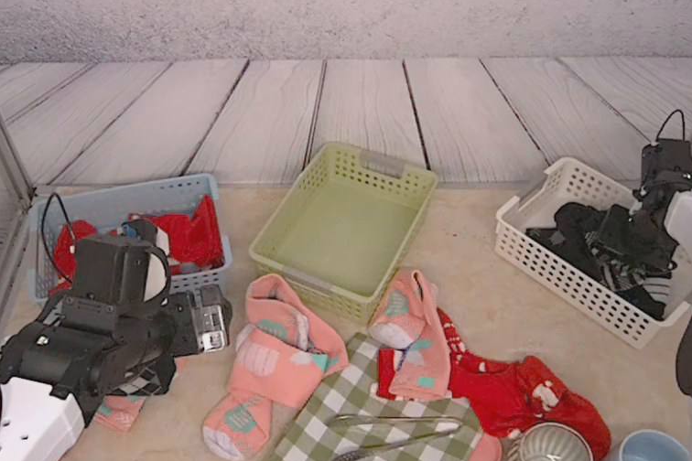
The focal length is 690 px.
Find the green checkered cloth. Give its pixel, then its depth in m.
(422, 446), 0.914 m
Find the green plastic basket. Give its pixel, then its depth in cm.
(340, 221), 119.6 cm
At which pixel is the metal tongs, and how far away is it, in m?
(426, 427), 0.932 m
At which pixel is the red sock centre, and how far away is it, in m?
(503, 402), 0.916 m
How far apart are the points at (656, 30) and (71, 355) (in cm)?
96.3
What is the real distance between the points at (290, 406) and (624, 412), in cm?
46.1
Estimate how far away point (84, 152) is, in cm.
122.2
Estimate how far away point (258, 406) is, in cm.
95.0
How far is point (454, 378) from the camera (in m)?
0.927
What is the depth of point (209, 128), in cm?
118.5
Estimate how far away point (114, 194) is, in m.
1.140
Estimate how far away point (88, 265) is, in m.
0.586
